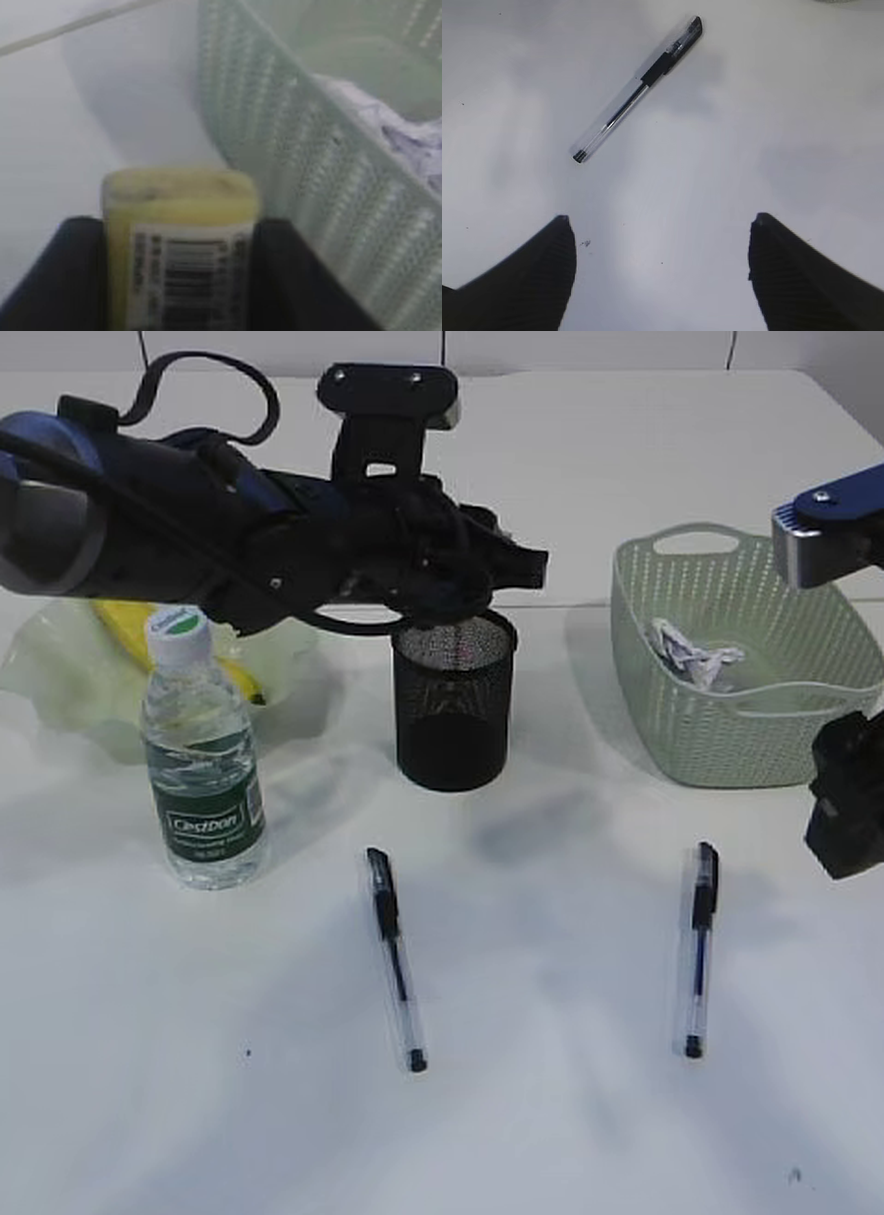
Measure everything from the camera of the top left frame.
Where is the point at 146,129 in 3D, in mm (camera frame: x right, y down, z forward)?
(-31, -15, 335)

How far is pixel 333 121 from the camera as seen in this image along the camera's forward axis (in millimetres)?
241

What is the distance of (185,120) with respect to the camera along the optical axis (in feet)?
1.125

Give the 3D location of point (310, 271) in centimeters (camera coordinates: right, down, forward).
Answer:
(1.1, 1.3, 10.2)

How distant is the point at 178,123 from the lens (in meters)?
0.342

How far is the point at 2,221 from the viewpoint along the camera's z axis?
0.296 m

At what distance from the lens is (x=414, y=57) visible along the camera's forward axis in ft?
1.277

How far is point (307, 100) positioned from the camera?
248mm

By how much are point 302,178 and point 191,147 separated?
7.5cm

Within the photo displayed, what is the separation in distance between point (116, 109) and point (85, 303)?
24.5 cm

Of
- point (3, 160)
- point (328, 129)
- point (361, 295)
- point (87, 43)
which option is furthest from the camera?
point (87, 43)

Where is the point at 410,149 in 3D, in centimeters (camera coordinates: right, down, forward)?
(6.6, -0.6, 28.7)

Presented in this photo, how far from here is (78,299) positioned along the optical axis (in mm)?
96

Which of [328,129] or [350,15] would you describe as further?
[350,15]

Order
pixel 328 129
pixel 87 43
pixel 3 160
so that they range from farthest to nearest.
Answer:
pixel 87 43 > pixel 3 160 > pixel 328 129

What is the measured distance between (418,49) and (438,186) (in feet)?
0.406

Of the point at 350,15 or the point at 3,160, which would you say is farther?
the point at 350,15

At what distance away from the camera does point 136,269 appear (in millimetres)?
110

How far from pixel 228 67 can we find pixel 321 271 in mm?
185

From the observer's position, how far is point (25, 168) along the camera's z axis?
1.021ft

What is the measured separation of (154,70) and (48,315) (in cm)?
27.2

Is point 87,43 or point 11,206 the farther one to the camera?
point 87,43

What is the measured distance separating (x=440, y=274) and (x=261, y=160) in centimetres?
7.9
